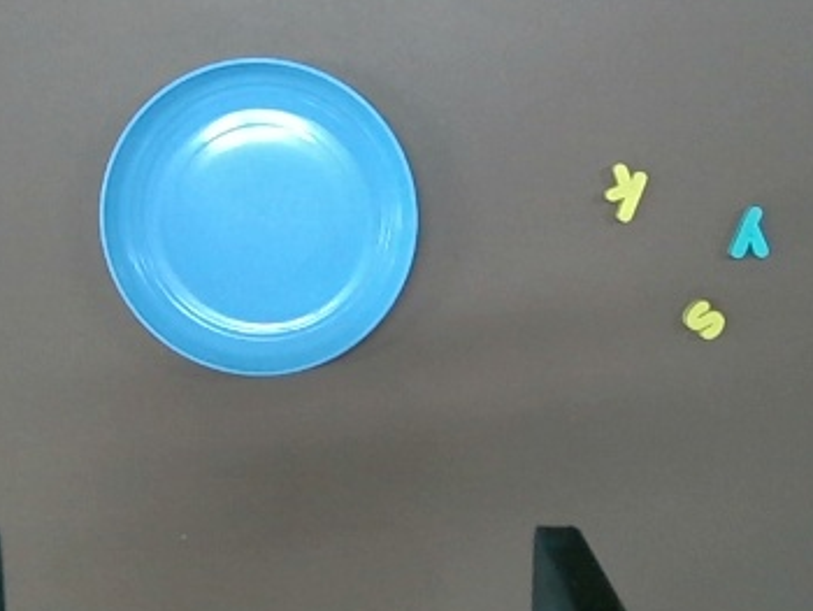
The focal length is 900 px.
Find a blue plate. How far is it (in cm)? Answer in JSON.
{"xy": [256, 219], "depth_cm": 57.4}
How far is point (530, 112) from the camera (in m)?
0.573
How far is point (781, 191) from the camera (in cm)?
57.2
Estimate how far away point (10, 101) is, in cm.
58.0
